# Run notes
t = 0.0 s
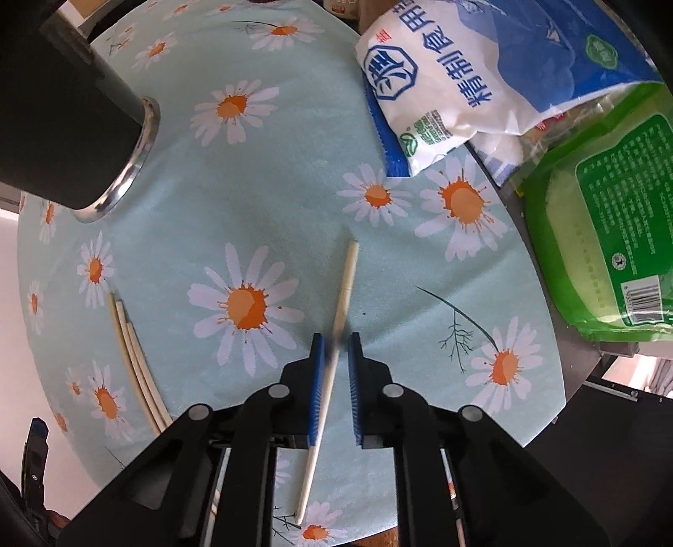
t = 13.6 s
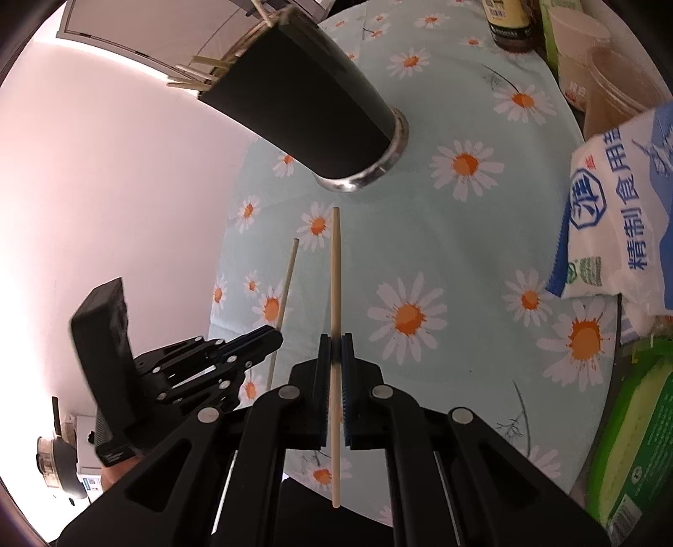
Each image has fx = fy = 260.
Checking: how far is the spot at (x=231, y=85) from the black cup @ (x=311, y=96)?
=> 2.2 in
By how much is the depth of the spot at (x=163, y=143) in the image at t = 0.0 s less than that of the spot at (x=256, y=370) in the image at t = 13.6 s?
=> 5.7 in
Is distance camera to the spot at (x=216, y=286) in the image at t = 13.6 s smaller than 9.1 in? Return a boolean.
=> false
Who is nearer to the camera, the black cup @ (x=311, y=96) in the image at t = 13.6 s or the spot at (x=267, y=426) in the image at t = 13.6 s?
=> the spot at (x=267, y=426) in the image at t = 13.6 s
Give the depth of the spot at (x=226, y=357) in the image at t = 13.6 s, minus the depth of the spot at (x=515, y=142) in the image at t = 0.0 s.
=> 3.0 in
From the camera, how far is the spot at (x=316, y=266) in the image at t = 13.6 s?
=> 10.0 in
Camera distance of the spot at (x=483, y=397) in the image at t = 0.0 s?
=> 5.1 in
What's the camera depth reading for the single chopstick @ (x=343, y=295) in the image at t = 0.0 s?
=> 5.2 in
